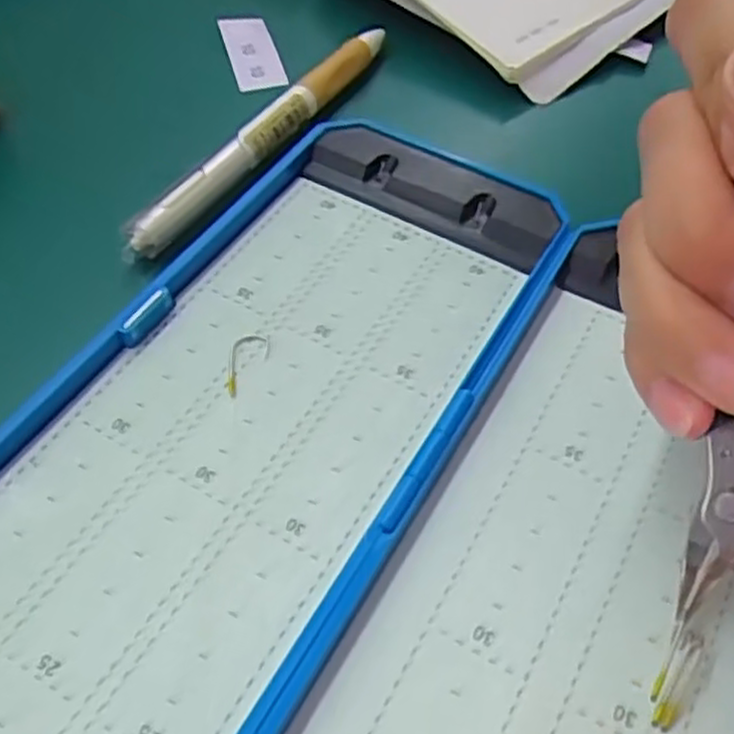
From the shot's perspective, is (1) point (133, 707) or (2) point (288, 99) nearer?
(1) point (133, 707)

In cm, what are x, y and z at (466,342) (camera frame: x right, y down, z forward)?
(2.7, -0.7, 20.9)

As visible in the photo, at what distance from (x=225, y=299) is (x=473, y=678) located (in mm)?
118

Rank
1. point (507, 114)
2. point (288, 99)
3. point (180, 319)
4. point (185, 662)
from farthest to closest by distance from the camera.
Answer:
point (507, 114), point (288, 99), point (180, 319), point (185, 662)

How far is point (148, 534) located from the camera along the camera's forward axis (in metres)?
0.17

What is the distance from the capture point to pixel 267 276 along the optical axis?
221 millimetres

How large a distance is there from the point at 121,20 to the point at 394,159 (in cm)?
20.5

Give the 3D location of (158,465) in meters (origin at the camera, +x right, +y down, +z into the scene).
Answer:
(-0.050, 0.023, 0.183)

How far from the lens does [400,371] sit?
0.664 feet

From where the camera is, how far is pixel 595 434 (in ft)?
0.63

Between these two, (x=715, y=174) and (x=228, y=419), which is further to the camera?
(x=228, y=419)

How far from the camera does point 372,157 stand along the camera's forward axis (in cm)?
24.6

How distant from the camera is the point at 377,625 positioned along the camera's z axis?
0.16m

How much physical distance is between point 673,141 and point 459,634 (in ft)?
0.35

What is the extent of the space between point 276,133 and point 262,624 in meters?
0.16

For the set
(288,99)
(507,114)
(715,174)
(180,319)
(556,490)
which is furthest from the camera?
(507,114)

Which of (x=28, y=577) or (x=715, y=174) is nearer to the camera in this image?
(x=715, y=174)

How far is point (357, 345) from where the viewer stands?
8.16 inches

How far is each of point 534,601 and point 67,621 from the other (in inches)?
3.90

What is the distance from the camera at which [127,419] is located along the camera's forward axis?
0.19 metres

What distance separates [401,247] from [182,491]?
98mm

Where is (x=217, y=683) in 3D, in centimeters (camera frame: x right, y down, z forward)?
(-3.0, 6.3, 15.4)

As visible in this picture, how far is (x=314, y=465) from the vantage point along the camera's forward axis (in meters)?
0.18
